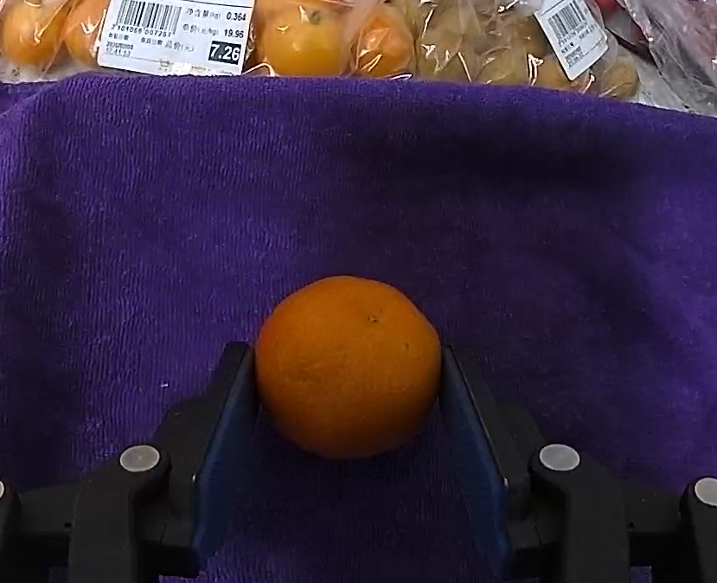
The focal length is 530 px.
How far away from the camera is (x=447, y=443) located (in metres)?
0.139

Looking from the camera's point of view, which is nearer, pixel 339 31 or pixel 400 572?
pixel 400 572

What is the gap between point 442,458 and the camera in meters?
0.137

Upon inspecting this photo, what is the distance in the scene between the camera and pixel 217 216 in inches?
5.81

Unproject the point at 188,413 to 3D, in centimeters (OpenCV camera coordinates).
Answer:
(-3.1, 2.3, 9.3)

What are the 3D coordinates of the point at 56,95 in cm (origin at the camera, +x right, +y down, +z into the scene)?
(-8.6, -5.3, 12.6)

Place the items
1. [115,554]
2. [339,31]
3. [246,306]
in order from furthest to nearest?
[339,31] → [246,306] → [115,554]

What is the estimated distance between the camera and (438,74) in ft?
0.624

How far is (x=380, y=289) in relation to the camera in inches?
4.75

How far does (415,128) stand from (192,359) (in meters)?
0.093

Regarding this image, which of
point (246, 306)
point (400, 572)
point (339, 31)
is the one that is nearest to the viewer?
point (400, 572)

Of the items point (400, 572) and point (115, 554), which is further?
point (400, 572)

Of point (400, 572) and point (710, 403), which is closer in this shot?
point (400, 572)

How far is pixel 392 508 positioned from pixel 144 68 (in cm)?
16.2

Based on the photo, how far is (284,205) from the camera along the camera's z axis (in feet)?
0.504

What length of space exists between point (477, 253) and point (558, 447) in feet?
0.305

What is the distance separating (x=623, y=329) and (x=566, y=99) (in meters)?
0.080

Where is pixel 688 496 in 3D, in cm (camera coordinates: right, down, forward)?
(5.3, 3.5, 7.0)

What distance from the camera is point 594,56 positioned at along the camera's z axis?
0.192 m

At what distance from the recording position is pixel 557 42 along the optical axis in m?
0.184

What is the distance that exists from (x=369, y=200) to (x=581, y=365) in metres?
0.084

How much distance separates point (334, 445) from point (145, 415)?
52mm

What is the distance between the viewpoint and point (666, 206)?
0.618 ft
